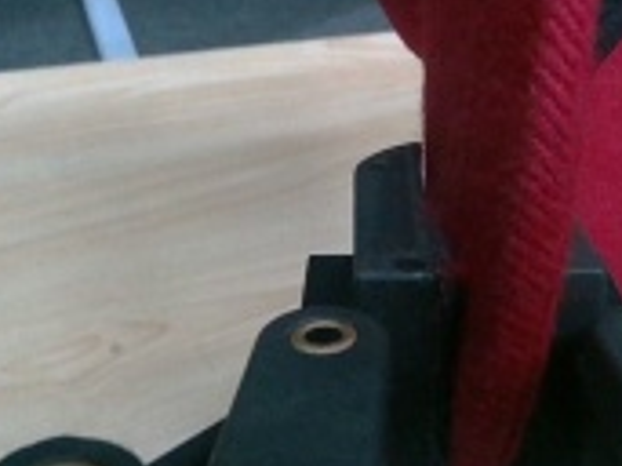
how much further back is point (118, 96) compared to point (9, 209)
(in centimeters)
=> About 7cm.
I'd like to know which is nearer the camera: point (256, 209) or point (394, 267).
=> Point (394, 267).
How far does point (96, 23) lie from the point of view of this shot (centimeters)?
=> About 156cm.
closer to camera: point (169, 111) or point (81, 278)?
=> Point (81, 278).
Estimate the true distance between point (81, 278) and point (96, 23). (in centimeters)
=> About 134cm.
